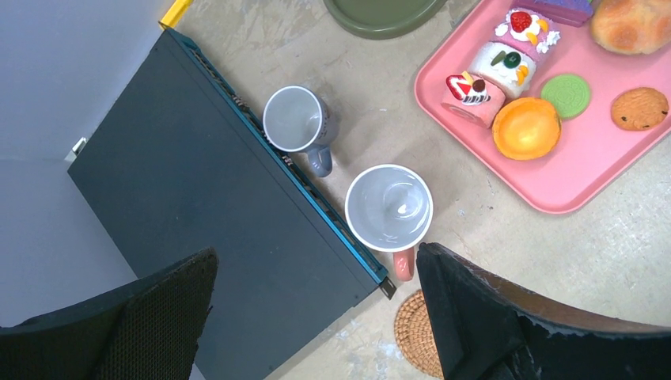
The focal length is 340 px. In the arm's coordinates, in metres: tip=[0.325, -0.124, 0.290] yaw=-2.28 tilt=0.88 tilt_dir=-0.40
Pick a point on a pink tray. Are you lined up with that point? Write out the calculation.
Pink tray: at (558, 181)
Spot straight below the gripper: (409, 215)
Offset right in the picture ≈ 0.151 m
Offset up in the picture ≈ 0.037 m
Picture right, in the arm's axes = (cos(yaw), sin(yaw)) = (cos(-2.28), sin(-2.28)) = (-0.651, -0.759)
Picture up, in the arm's axes = (-sin(yaw), cos(yaw)) = (0.759, -0.651)
Move = offset right × picture right + offset up × picture up = 0.151 × (-0.651, -0.759) + 0.037 × (0.759, -0.651) = (-0.070, -0.139) m
Goal = tip + move = (0.325, -0.124) + (-0.070, -0.139) = (0.255, -0.263) m
Length of the move = √((-0.070)² + (-0.139)²) = 0.156 m
Lined up (within 0.02 m)? 0.156 ≥ 0.02, so no
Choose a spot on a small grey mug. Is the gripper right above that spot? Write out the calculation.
Small grey mug: at (299, 130)
Spot straight below the gripper: (409, 215)
Offset right in the picture ≈ -0.109 m
Offset up in the picture ≈ 0.093 m
Picture right, in the arm's axes = (cos(yaw), sin(yaw)) = (cos(-2.28), sin(-2.28)) = (-0.651, -0.759)
Picture up, in the arm's axes = (-sin(yaw), cos(yaw)) = (0.759, -0.651)
Move = offset right × picture right + offset up × picture up = -0.109 × (-0.651, -0.759) + 0.093 × (0.759, -0.651) = (0.142, 0.022) m
Goal = tip + move = (0.325, -0.124) + (0.142, 0.022) = (0.467, -0.102) m
Length of the move = √(0.142² + 0.022²) = 0.144 m
Lined up (within 0.02 m)? 0.144 ≥ 0.02, so no
